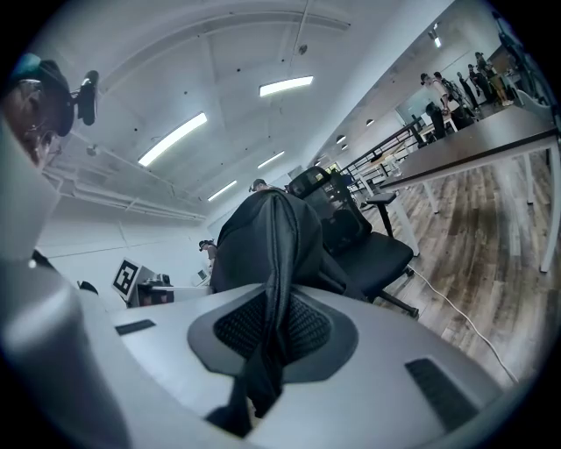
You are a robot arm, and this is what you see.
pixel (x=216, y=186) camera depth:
488.0 centimeters.
